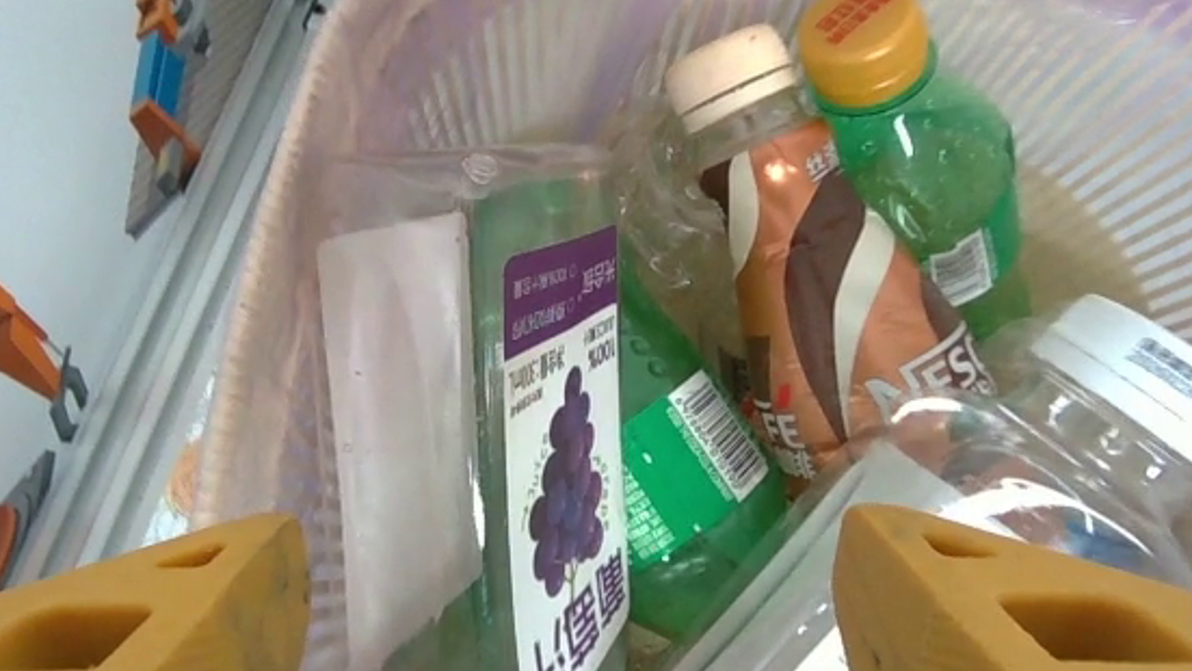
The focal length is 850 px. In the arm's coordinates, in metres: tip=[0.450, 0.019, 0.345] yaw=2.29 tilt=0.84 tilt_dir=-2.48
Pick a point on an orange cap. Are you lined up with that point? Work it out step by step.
Orange cap: at (868, 48)
Where the gripper would land if it went straight down: (552, 568)
Gap right in the image ≈ 0.077 m
Gap up in the image ≈ 0.114 m
Image right, in the arm's axes = (cos(yaw), sin(yaw)) = (cos(2.29), sin(2.29)) = (-0.659, 0.752)
Image up, in the arm's axes = (-sin(yaw), cos(yaw)) = (-0.752, -0.659)
Move = gap right × image right + gap up × image up = 0.077 × (-0.659, 0.752) + 0.114 × (-0.752, -0.659) = (-0.136, -0.017) m
New position = tip + move = (0.450, 0.019) + (-0.136, -0.017) = (0.314, 0.002) m
Distance to move = √((-0.136)² + (-0.017)²) = 0.137 m
Lined up (within 0.02 m)? 0.137 ≥ 0.02, so no
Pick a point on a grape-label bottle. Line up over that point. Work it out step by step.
Grape-label bottle: at (565, 472)
Where the gripper would land if it went straight down: (552, 568)
Gap right in the image ≈ 0.004 m
Gap up in the image ≈ 0.018 m
Image right, in the arm's axes = (cos(yaw), sin(yaw)) = (cos(2.29), sin(2.29)) = (-0.659, 0.752)
Image up, in the arm's axes = (-sin(yaw), cos(yaw)) = (-0.752, -0.659)
Move = gap right × image right + gap up × image up = 0.004 × (-0.659, 0.752) + 0.018 × (-0.752, -0.659) = (-0.016, -0.009) m
New position = tip + move = (0.450, 0.019) + (-0.016, -0.009) = (0.434, 0.010) m
Distance to move = √((-0.016)² + (-0.009)²) = 0.018 m
Lined up to begin with (within 0.02 m)? 0.018 < 0.02, so yes
